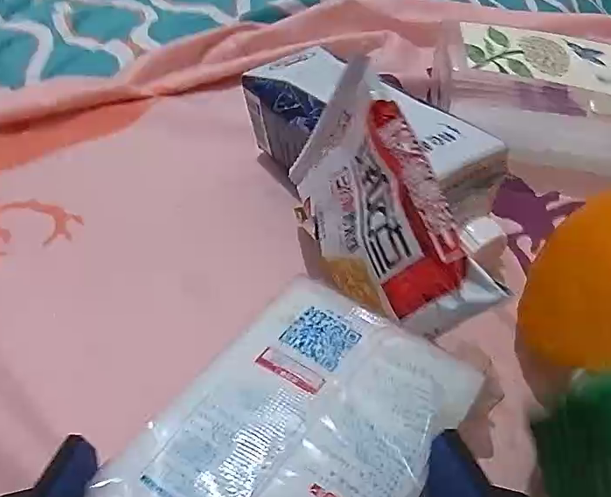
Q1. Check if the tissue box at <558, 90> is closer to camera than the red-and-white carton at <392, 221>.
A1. No.

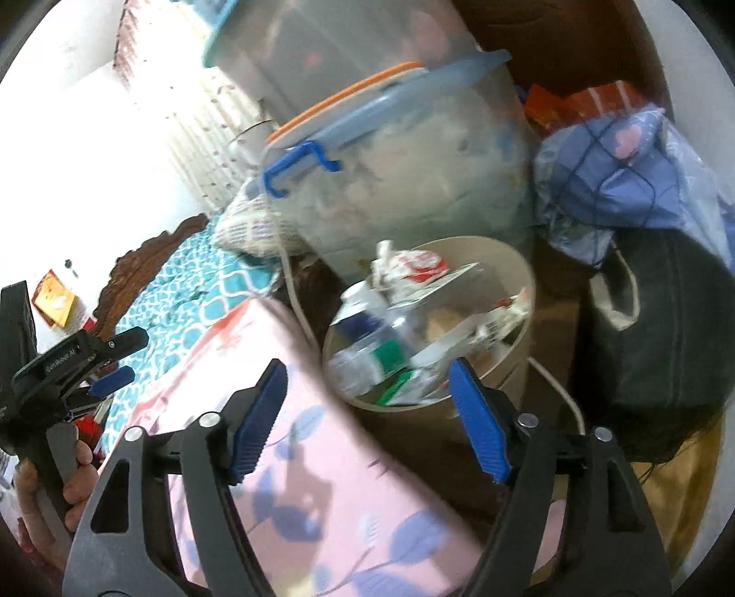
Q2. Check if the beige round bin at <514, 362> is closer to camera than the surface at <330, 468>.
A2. No.

